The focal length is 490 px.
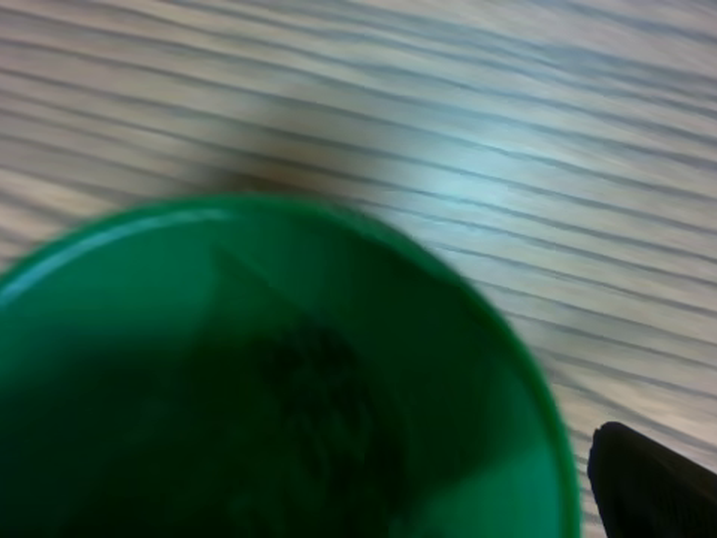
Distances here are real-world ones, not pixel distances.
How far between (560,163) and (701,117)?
0.131ft

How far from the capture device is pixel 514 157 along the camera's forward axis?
0.413 ft

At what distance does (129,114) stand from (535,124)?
0.341 feet

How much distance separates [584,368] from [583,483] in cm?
3.3

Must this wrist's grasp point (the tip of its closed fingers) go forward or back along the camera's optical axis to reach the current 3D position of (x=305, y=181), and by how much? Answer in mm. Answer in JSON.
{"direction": "forward", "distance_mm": 30}

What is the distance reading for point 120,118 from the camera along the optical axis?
4.78 inches

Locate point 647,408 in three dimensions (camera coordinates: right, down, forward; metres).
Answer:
(0.080, 0.039, 0.133)

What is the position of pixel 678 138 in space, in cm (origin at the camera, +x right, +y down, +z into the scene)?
(8.5, -3.5, 12.7)

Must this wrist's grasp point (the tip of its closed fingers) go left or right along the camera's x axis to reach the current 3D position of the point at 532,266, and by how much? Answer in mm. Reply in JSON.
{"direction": "right", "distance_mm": 46}

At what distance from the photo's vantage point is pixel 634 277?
130 millimetres

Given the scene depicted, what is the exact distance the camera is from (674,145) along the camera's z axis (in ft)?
0.42

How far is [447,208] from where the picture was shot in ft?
0.41

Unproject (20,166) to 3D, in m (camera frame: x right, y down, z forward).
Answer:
(-0.085, -0.026, 0.121)

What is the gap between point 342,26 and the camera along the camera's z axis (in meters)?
0.12

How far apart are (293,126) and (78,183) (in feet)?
0.18

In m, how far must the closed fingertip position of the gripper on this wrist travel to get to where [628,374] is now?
0.08

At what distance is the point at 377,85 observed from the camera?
12.3 centimetres

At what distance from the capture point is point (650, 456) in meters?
0.07

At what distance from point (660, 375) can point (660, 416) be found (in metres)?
0.01

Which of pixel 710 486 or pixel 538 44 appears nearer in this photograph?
pixel 710 486

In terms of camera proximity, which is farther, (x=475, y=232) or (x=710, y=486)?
(x=475, y=232)

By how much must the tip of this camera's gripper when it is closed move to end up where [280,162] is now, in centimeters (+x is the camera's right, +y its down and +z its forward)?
(-2.0, -6.2, 2.9)

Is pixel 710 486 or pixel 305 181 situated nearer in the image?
pixel 710 486

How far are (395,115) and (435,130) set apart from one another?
0.01 metres

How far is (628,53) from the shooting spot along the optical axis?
125 millimetres
